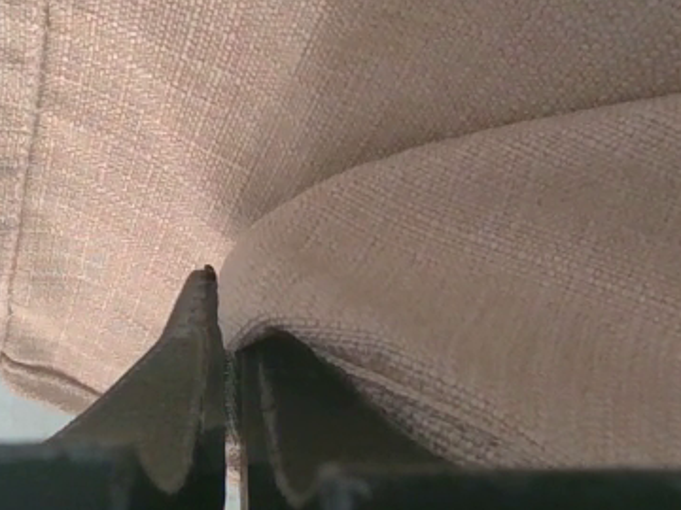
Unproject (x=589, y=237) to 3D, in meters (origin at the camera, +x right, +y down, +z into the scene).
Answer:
(0.032, -0.003, 0.112)

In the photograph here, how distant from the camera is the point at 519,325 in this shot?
4.17 inches

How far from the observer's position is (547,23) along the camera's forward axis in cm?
10.5

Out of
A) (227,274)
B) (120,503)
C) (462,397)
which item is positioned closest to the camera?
(120,503)

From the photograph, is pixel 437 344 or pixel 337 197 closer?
pixel 437 344

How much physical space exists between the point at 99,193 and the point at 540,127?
8.9 centimetres

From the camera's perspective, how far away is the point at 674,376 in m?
0.104

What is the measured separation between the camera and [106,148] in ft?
0.491

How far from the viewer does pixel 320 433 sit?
0.079 m

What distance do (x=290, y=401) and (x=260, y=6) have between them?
0.195 feet

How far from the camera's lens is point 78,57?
0.134 metres

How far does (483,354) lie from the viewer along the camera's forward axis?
0.099 m

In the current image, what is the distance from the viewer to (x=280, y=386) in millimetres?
92

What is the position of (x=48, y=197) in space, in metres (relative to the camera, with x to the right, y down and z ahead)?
(-0.062, -0.012, 0.165)

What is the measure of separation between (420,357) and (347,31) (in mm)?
48

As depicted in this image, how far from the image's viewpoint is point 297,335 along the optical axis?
0.347 feet

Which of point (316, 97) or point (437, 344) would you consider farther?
point (316, 97)

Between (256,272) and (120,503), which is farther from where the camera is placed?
(256,272)

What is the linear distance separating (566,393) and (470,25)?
0.048m

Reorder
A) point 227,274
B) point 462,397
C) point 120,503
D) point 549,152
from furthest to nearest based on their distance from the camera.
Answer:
point 227,274, point 549,152, point 462,397, point 120,503

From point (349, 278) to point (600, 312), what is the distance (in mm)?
32

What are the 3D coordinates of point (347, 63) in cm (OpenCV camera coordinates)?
(0.1, -2.8, 11.9)
